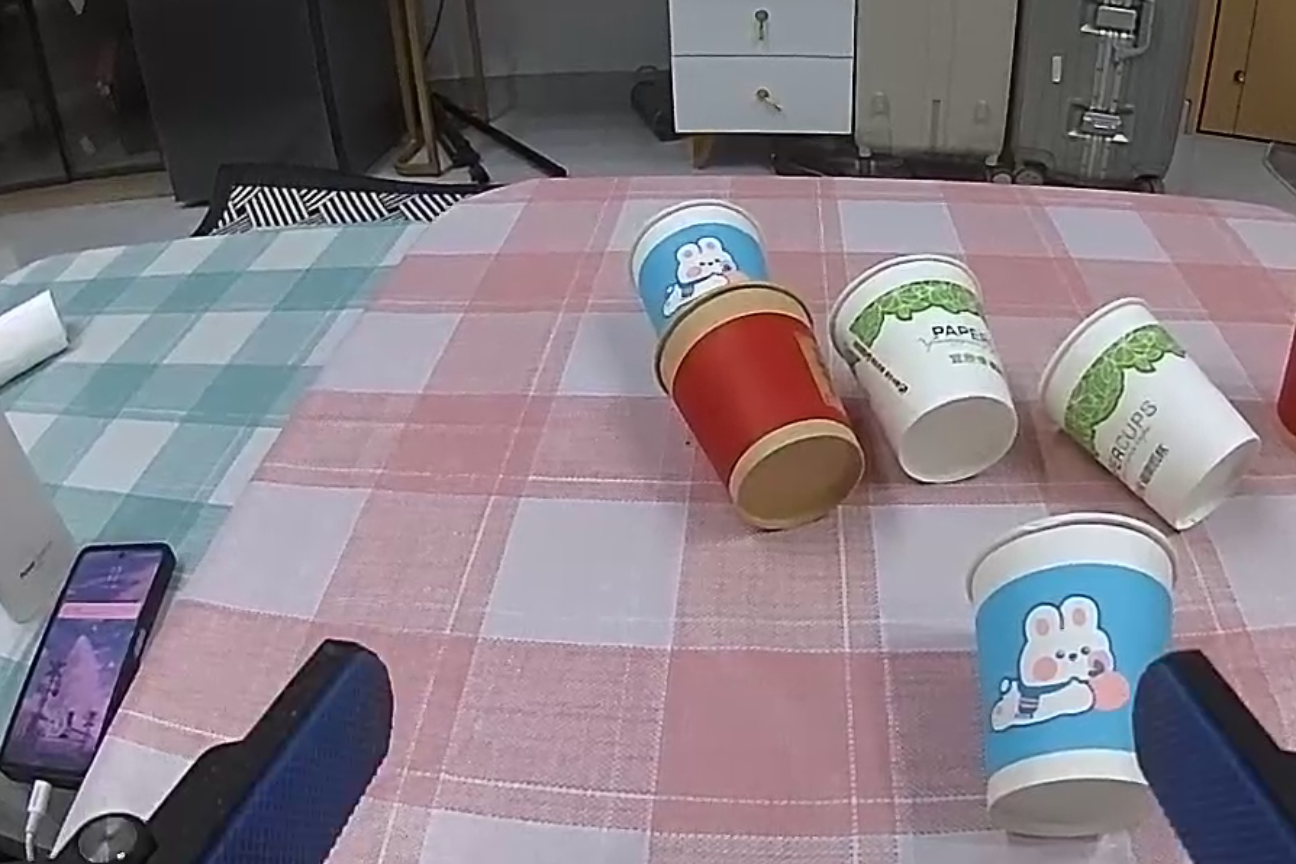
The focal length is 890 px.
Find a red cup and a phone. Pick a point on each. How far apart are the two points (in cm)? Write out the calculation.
Red cup: pixel (738, 363), depth ≈ 35.7 cm
Phone: pixel (94, 637), depth ≈ 39.0 cm
Gap in the image plane ≈ 39.7 cm
Depth gap = 39.0 − 35.7 = 3.3 cm
Straight-line distance = √(gap in the image plane² + depth gap²) = √(39.7² + 3.3²) = 39.8 cm
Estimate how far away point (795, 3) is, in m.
1.552
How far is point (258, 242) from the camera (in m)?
0.801
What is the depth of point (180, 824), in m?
0.067
